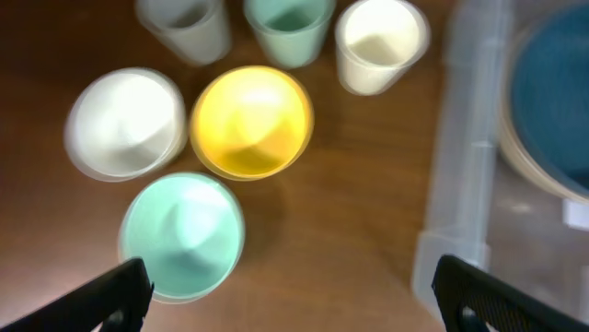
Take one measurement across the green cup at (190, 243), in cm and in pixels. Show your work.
Real span ≈ 12.4 cm
Edge pixels: (144, 189), (222, 281)
Span in the image = √((222 - 144)² + (281 - 189)²) = 121 px
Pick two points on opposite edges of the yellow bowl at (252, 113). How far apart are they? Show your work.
Real span ≈ 12.6 cm
Edge pixels: (190, 123), (312, 123)
Span in the image = 312 - 190 = 122 px
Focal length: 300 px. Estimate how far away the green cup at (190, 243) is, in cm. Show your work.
Distance = focal length · real span / span in the image = 300 · 12.4 / 121 = 30.7 cm
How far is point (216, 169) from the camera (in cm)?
34.8
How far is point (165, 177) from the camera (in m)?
0.31
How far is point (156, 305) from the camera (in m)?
0.32
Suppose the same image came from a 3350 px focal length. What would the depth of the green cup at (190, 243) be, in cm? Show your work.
Distance = focal length · real span / span in the image = 3350 · 12.4 / 121 = 343.3 cm
